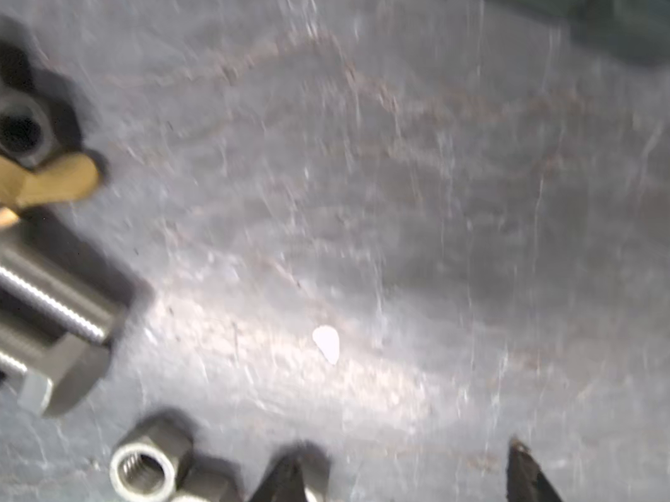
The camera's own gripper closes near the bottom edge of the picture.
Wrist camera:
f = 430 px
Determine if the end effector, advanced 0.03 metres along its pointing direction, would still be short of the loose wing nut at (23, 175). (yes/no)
Yes
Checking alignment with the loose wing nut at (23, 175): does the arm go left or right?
Left
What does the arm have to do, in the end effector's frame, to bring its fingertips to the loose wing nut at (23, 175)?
Left by 0.123 metres, up by 0.045 metres and forward by 0.067 metres
